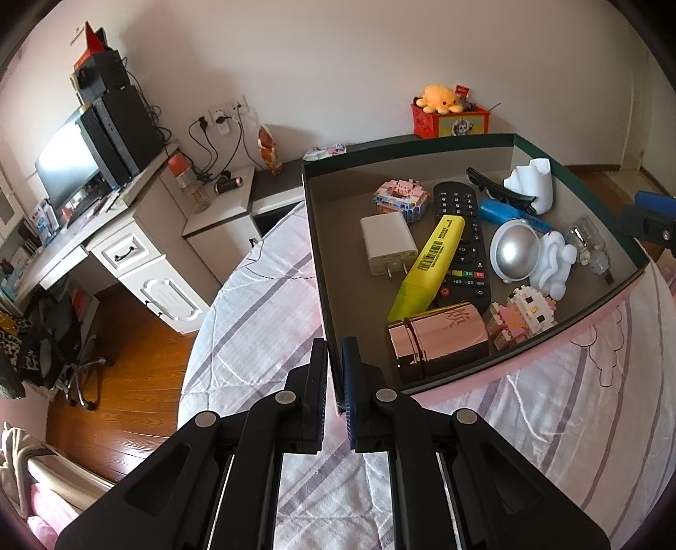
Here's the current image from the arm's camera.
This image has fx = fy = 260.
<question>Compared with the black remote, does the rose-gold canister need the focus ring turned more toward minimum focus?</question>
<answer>yes</answer>
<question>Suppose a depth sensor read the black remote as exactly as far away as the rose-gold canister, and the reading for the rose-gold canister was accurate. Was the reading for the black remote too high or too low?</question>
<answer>too low</answer>
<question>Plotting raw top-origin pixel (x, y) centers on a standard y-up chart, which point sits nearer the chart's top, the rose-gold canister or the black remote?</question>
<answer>the rose-gold canister</answer>
